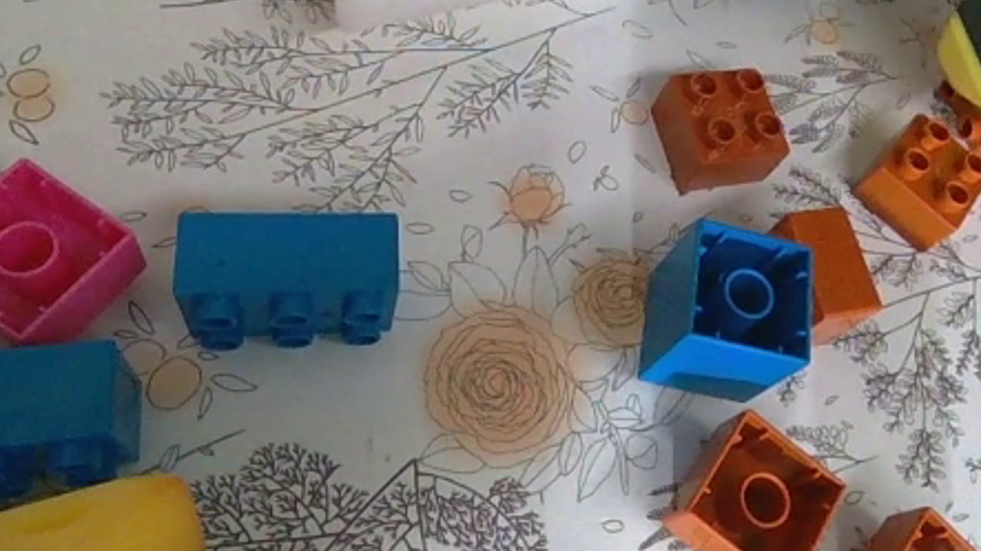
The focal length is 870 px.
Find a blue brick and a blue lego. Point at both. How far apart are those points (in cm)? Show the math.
Blue brick: at (731, 288), depth ~ 21.8 cm
Blue lego: at (284, 277), depth ~ 19.0 cm
Gap in the image plane ~ 10.3 cm
Depth gap = 21.8 - 19.0 = 2.8 cm
Total distance = sqrt(gap in the image plane**2 + depth gap**2) = sqrt(10.3**2 + 2.8**2) = 10.7 cm
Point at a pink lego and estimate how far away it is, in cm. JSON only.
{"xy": [29, 255], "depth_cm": 19.0}
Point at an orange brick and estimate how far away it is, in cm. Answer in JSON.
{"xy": [758, 503], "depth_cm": 21.4}
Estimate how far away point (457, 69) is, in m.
0.27
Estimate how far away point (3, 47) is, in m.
0.23
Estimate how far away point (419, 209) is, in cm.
24.2
